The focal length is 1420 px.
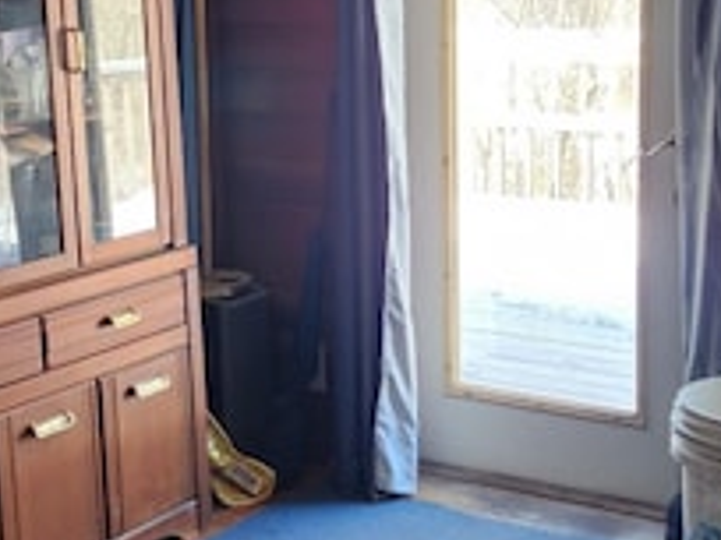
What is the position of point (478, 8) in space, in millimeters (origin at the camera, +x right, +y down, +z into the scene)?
(308, -682, 3660)

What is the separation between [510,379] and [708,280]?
2.37ft

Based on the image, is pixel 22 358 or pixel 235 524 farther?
pixel 235 524

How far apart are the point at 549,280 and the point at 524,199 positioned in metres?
0.22

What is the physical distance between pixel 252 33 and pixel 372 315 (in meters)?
0.89

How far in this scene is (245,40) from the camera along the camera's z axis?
3999mm

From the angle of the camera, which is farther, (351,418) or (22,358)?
(351,418)

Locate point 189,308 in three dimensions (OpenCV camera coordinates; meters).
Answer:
(-0.42, 0.09, 3.50)

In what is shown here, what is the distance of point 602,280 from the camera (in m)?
3.65

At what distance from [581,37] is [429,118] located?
1.59 feet

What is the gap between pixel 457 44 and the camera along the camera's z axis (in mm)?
3712

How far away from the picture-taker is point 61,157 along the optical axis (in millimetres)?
3165

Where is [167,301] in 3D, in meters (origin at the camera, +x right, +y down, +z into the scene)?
(-0.46, 0.07, 3.45)

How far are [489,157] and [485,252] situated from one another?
0.26 meters

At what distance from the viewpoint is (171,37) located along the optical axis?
11.1 ft

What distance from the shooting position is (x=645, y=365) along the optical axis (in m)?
3.60

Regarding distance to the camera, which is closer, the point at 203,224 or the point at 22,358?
the point at 22,358

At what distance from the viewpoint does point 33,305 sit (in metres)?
3.10

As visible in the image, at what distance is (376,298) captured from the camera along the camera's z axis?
3.74m

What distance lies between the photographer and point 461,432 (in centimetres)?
394

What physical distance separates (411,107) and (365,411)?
32.3 inches
